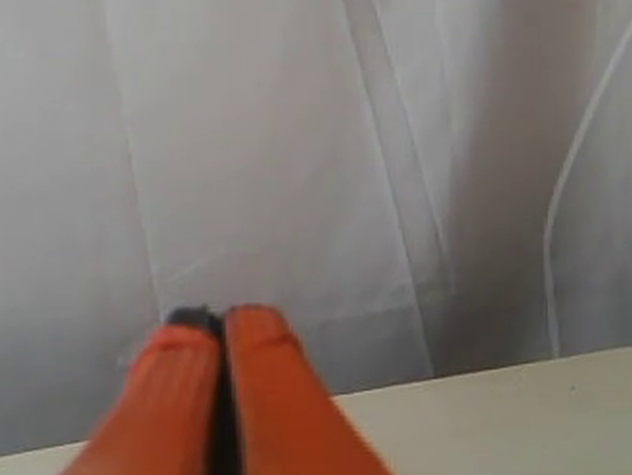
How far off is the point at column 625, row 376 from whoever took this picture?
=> 716 millimetres.
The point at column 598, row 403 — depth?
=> Roughly 679 millimetres.
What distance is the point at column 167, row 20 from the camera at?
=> That's 731 millimetres.
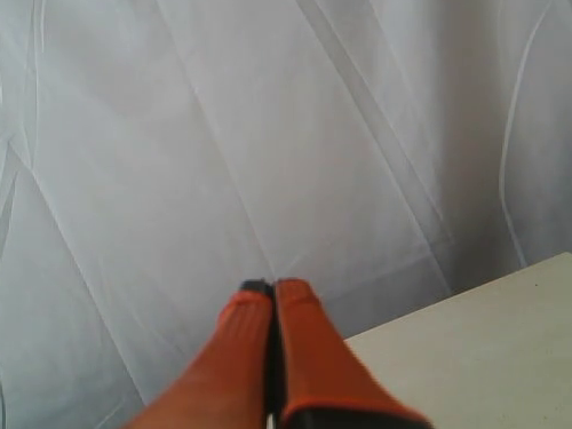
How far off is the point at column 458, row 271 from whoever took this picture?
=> 812 millimetres.
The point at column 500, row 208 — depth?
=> Roughly 797 millimetres.
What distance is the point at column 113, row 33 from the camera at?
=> That's 716 millimetres.
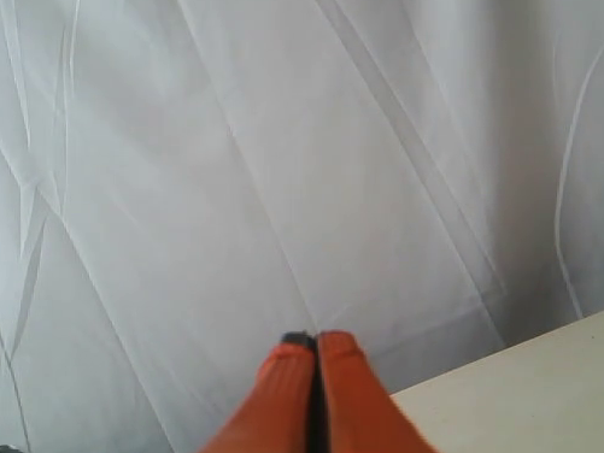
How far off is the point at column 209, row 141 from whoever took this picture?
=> 752 millimetres.
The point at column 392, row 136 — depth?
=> Roughly 751 millimetres.
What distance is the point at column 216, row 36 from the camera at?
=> That's 731 millimetres.
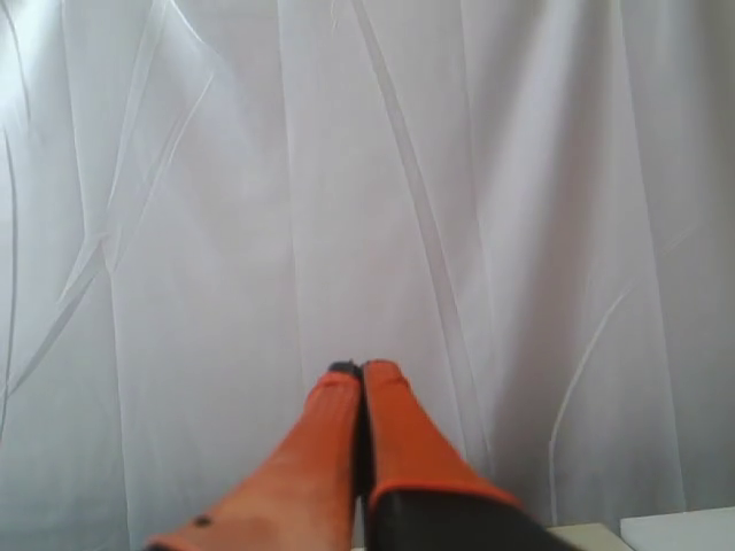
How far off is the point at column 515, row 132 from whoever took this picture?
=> 782 millimetres.
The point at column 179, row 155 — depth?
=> Roughly 763 millimetres.
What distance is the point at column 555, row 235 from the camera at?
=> That's 787 millimetres.
